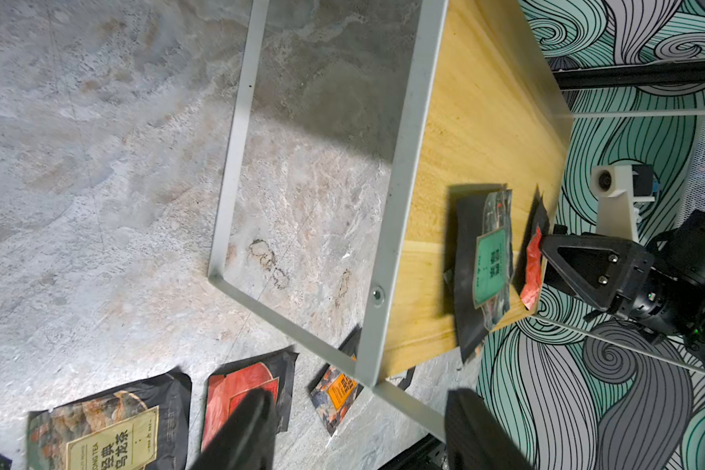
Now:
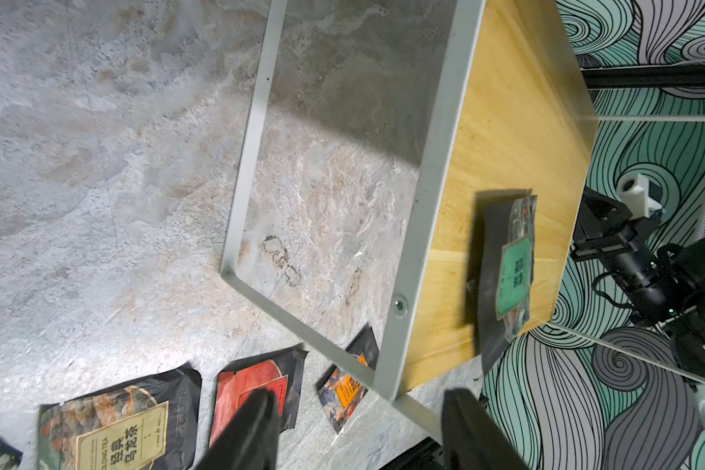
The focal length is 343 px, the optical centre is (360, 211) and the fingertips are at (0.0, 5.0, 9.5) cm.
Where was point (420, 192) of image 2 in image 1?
[393, 187]
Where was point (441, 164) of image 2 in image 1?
[411, 158]
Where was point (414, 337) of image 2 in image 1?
[392, 326]
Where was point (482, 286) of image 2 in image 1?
[458, 276]
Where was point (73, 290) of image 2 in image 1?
[60, 296]
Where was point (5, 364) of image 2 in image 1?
out of view
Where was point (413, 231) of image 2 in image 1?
[387, 222]
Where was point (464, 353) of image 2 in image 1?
[445, 342]
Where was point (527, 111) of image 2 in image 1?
[497, 109]
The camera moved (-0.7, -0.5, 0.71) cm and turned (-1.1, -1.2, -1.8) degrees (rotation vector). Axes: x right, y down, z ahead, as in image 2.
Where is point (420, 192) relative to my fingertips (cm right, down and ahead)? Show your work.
Match in image 1: (393, 187)
Lens distortion: small
With the camera's turn undone = (393, 187) rotated by (1.1, 1.2, 1.8) degrees = (401, 181)
Shift in x = 401 - 420 = -19 px
Pixels from centre = 401 - 360 = 41 px
Depth = (focal length * move right - pixels from centre * move ahead) / shift = (343 * (-0.7) - 41 * 0.71) / (-19) = (-240.1 - 29.11) / (-19) = -269.21 / (-19) = 14.2 cm
Right of the camera = (x - centre x) * depth / focal length = (420 - 360) * 14.2 / 343 = 2.5 cm
Down from the camera = (y - centre y) * depth / focal length = (192 - 211) * 14.2 / 343 = -0.8 cm
From the fingertips = (right, down, depth) - fingertips = (2.5, -0.8, 14.2) - (0.0, 5.0, 9.5) = (2.5, -5.8, 4.7) cm
Would the fingertips close on that exact spot? no
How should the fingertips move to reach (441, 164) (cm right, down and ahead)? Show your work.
Match in image 1: (411, 158)
Lens distortion: small
With the camera's turn undone = (411, 158) rotated by (1.1, 1.2, 1.8) degrees = (420, 153)
Shift in x = 420 - 441 = -21 px
Pixels from centre = 420 - 360 = 60 px
Depth = (focal length * move right - pixels from centre * move ahead) / shift = (343 * (-0.7) - 60 * 0.71) / (-21) = (-240.1 - 42.6) / (-21) = -282.7 / (-21) = 13.5 cm
Right of the camera: about 3.2 cm
Down from the camera: about -1.7 cm
From the fingertips = (right, down, depth) - fingertips = (3.2, -1.7, 13.5) - (0.0, 5.0, 9.5) = (3.2, -6.7, 4.0) cm
Would the fingertips close on that exact spot? no
